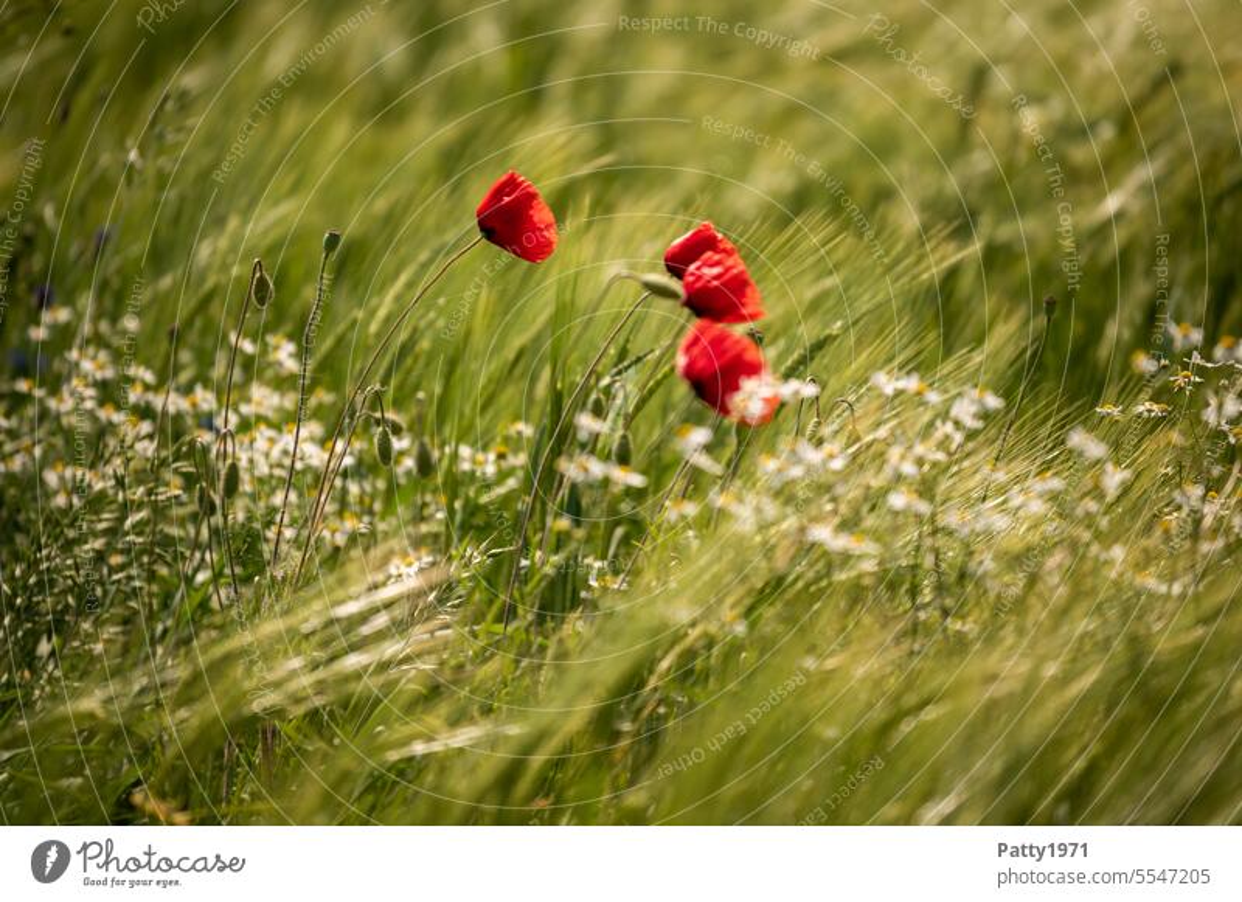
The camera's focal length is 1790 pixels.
- From point x=30, y=64, how far is the poppy stem at x=353, y=399? (Unit: millimetres) Return JSON.
- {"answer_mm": 327}
- Give me the range from the camera to the poppy stem at x=353, y=399. (Unit: millimetres) Return JSON.
- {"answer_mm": 1003}
- How far off is point x=690, y=437 from whoever took this picture? (Unit: millimetres) Return JSON.
- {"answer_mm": 1024}
- Along the viewing direction, how far away is point x=881, y=584? (Unit: millimetres) Return JSON.
- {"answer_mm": 944}
